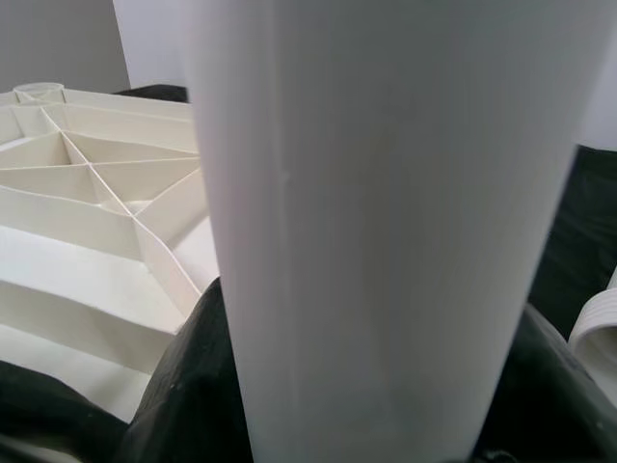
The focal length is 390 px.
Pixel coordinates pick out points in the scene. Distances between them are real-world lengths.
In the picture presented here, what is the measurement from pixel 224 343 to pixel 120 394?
146 millimetres

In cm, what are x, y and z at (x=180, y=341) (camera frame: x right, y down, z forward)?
(-2.1, 1.9, 6.4)

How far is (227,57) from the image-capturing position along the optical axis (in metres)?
0.05

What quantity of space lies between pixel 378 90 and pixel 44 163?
39.0 cm

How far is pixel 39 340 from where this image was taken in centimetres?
19.7

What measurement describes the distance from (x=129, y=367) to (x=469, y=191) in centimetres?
19.2

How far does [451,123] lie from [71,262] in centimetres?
26.6

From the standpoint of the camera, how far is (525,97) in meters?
0.04

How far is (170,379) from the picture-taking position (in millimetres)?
58

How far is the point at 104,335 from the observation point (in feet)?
0.62

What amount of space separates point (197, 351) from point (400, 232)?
3.6 centimetres

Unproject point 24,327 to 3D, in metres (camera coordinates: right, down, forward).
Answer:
(-0.147, 0.052, 0.201)

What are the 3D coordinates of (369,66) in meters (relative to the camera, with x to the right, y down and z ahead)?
(0.006, -0.017, 0.042)

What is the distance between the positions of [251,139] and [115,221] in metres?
0.24

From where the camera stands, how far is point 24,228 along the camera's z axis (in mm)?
268

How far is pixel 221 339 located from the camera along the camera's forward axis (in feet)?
0.20

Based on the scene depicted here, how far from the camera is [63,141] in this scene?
1.170ft

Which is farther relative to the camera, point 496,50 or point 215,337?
point 215,337

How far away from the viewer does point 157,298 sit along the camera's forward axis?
229 mm
